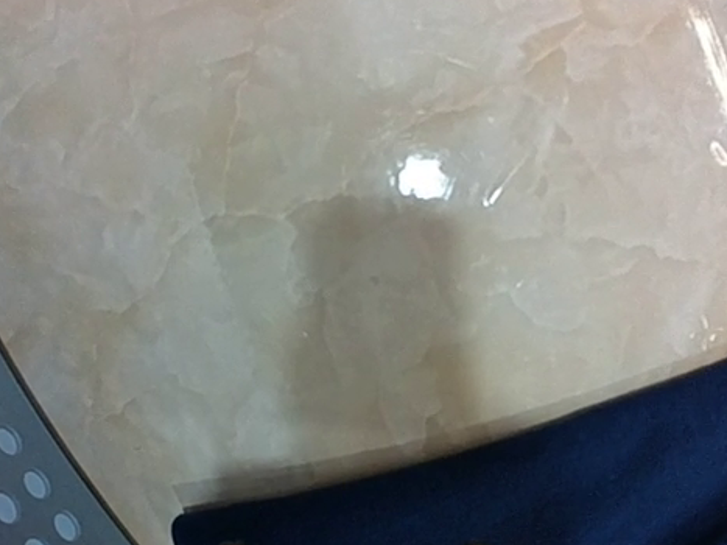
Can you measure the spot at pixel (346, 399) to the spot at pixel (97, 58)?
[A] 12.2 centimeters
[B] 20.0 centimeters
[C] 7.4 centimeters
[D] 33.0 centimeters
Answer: A
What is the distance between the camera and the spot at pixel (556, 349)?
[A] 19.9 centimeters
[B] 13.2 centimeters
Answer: B
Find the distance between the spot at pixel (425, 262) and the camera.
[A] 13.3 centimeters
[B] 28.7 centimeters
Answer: A
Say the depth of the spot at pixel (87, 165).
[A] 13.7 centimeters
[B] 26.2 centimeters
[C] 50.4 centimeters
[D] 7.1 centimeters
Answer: A
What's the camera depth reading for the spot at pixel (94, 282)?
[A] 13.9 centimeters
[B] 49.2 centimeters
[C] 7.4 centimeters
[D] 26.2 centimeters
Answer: A
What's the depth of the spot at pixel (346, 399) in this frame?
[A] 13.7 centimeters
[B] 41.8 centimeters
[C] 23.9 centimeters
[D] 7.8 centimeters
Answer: A
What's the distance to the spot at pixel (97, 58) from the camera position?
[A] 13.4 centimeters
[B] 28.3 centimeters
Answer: A
